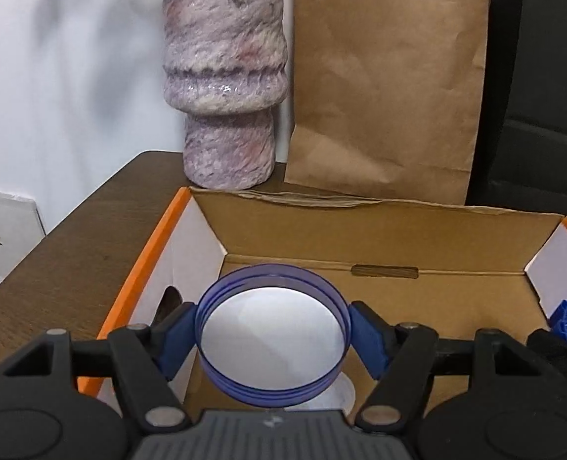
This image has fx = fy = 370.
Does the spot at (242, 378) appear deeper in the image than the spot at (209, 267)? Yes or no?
no
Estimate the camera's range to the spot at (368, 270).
303 millimeters
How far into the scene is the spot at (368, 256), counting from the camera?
300 millimeters
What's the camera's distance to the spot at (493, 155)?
316 millimeters
